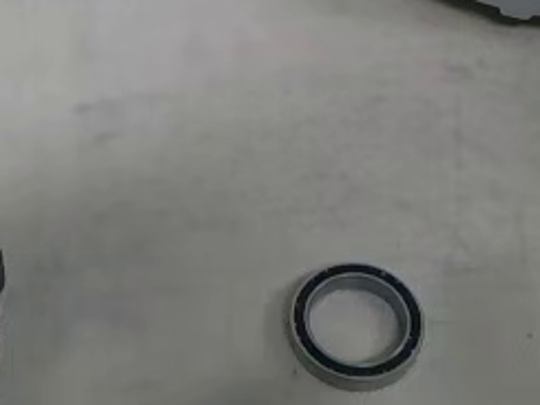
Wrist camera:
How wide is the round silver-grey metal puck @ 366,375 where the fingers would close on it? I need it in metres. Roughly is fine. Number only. 0.02
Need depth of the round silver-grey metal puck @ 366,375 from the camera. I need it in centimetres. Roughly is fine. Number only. 12
